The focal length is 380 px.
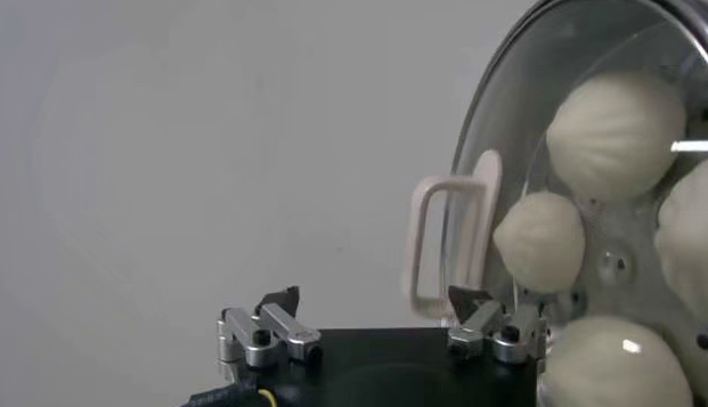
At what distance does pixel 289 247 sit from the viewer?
55.1 centimetres

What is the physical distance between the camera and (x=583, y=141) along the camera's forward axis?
0.217m

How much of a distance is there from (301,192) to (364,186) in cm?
9.1

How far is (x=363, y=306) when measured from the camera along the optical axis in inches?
22.15

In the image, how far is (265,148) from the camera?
536 mm

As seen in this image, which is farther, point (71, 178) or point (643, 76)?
point (71, 178)

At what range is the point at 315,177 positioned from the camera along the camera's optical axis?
541 mm

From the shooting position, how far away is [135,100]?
527 mm

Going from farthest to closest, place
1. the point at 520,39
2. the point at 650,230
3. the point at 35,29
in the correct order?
the point at 35,29, the point at 520,39, the point at 650,230

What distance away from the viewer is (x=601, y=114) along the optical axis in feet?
0.690

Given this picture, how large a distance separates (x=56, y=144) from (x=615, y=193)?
66.3cm

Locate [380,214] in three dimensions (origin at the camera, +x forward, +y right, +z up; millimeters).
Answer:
(549, 38, -17)

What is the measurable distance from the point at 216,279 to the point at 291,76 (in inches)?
12.38

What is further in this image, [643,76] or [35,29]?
[35,29]

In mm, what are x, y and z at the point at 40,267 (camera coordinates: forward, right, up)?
(547, -463, -94)

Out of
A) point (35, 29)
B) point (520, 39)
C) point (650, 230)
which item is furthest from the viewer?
point (35, 29)

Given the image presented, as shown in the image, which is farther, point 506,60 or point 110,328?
point 110,328

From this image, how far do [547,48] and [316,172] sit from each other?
34.7 cm

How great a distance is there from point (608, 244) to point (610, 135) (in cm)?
8.0

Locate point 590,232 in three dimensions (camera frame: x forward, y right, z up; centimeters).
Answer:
(26.3, 16.7, -2.0)

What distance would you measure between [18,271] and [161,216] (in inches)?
9.00

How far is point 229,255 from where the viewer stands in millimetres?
551

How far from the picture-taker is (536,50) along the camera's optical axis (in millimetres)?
260
